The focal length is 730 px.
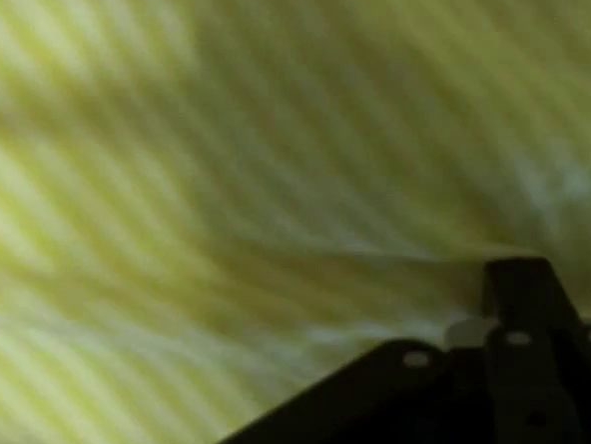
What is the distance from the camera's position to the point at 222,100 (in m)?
0.167

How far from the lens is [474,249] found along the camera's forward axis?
16.6 centimetres

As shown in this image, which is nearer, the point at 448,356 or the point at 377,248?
the point at 448,356

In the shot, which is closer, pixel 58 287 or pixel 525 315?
pixel 525 315

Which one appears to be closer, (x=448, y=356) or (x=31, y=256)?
(x=448, y=356)

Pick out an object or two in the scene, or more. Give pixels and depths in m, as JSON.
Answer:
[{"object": "yellow-and-white striped duvet", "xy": [347, 136], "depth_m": 0.165}]

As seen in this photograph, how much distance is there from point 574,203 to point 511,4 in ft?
0.158

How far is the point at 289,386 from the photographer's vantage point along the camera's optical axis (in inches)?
6.79

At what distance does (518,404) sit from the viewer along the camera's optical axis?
98 mm

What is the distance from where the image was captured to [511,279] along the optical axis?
15.1cm

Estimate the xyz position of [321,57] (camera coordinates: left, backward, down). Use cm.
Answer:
(-0.6, -16.3, -3.6)

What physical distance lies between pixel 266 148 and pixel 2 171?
0.188 ft

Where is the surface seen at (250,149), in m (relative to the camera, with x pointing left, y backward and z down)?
(0.010, -0.169, -0.016)

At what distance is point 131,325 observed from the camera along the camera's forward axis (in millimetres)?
175

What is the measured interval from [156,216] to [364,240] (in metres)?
0.048

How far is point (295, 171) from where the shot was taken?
0.551 feet

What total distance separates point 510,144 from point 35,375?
0.403 feet

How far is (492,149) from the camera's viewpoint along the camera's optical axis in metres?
0.162
